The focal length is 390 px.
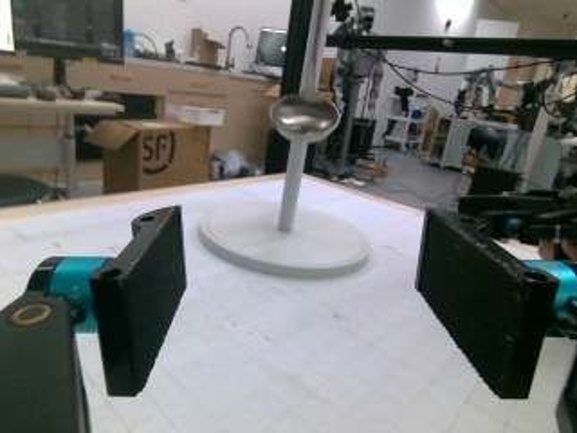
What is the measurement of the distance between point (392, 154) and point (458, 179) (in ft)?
3.430

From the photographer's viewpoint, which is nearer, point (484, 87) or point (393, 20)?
point (484, 87)

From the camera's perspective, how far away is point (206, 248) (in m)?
0.431

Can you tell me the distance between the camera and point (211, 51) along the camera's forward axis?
10.564 feet

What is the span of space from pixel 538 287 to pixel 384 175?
12.811 ft

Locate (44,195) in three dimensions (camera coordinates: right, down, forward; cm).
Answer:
(-72.2, -6.1, 110.8)

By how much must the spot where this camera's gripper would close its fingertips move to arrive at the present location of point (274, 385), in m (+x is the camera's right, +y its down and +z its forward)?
(-0.012, 0.102, 0.139)

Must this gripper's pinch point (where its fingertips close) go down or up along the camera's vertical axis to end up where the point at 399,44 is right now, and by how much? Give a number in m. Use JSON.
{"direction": "up", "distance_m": 0.525}

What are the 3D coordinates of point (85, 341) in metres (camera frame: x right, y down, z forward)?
(-0.140, 0.087, 0.262)

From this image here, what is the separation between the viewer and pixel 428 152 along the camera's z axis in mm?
4664

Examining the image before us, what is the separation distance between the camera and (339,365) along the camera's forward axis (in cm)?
28.2

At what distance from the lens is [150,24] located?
2864 millimetres

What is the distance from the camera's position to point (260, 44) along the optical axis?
139.60 inches

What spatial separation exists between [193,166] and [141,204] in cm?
168.2

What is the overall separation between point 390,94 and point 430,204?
202.5 cm

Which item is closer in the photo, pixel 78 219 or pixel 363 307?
pixel 363 307

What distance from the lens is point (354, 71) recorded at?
342.9 cm

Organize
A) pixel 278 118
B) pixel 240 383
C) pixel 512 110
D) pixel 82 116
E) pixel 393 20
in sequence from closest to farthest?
pixel 240 383 < pixel 278 118 < pixel 82 116 < pixel 512 110 < pixel 393 20

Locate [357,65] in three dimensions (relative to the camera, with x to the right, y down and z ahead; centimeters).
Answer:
(59.6, -130.7, 343.0)

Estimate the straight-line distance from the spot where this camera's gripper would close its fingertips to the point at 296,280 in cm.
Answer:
28.3

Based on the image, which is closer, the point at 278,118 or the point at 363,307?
the point at 363,307

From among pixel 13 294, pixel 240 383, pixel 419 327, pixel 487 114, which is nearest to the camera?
pixel 240 383

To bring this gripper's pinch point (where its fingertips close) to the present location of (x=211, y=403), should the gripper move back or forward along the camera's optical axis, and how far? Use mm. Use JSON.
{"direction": "forward", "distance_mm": 117}

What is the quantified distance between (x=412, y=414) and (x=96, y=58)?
205.3 centimetres

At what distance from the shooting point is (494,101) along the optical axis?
376.3 cm

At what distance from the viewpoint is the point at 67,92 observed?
158.4cm

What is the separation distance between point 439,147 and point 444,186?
1.030 m
